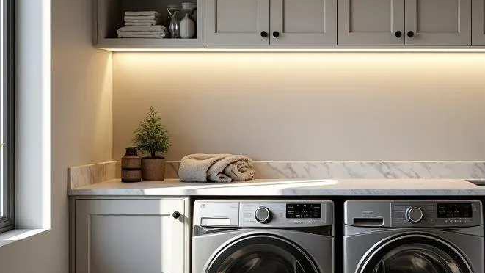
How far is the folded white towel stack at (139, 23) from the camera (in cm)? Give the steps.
Opposite edges: (117, 31), (167, 31)
True size ≈ 24.1 cm
Size in the image = 167 − 117 = 50 px
Focal length ≈ 720 px
Depth = focal length × true size / size in the image = 720 × 24.1 / 50 = 347.0 cm
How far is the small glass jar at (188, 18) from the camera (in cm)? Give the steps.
Opposite edges: (187, 2), (187, 38)
True size ≈ 17.2 cm
Size in the image = 38 − 2 = 36 px
Depth = focal length × true size / size in the image = 720 × 17.2 / 36 = 344.0 cm
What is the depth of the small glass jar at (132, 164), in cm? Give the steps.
Opposite edges: (131, 146), (131, 182)
True size ≈ 17.1 cm
Size in the image = 182 − 146 = 36 px
Depth = focal length × true size / size in the image = 720 × 17.1 / 36 = 342.0 cm
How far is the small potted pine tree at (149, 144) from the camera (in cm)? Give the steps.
Opposite edges: (147, 111), (162, 181)
True size ≈ 34.6 cm
Size in the image = √((162 − 147)² + (181 − 111)²) = 72 px
Depth = focal length × true size / size in the image = 720 × 34.6 / 72 = 346.0 cm
